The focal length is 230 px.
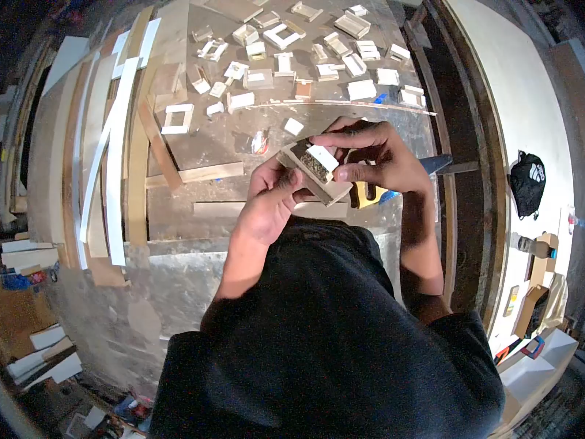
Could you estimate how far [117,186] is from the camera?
611 mm

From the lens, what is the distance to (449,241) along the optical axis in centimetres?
115.8

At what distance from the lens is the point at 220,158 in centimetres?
63.4

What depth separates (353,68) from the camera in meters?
0.596

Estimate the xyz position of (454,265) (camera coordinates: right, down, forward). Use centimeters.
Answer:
(105.4, 29.9, 117.7)

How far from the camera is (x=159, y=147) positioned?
61.1 centimetres

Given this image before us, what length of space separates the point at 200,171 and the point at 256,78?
0.347 m

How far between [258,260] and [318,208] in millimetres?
349

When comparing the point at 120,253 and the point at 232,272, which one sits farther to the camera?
the point at 120,253

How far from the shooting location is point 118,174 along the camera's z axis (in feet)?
1.982

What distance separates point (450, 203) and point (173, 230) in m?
1.435

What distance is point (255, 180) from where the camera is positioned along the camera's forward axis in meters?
0.291

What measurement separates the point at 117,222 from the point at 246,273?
632mm

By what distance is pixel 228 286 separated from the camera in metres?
0.325

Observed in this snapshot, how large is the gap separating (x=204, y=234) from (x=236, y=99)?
1.445 ft

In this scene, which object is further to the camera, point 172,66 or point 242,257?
point 172,66

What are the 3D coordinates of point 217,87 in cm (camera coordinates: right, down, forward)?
(-24.2, -43.2, 61.7)

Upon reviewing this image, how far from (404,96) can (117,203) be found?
1.035 metres

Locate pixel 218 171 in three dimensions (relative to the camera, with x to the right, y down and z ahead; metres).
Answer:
(-0.230, -0.148, 0.669)

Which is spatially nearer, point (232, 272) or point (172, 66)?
point (232, 272)

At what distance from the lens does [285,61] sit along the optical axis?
1.983 feet
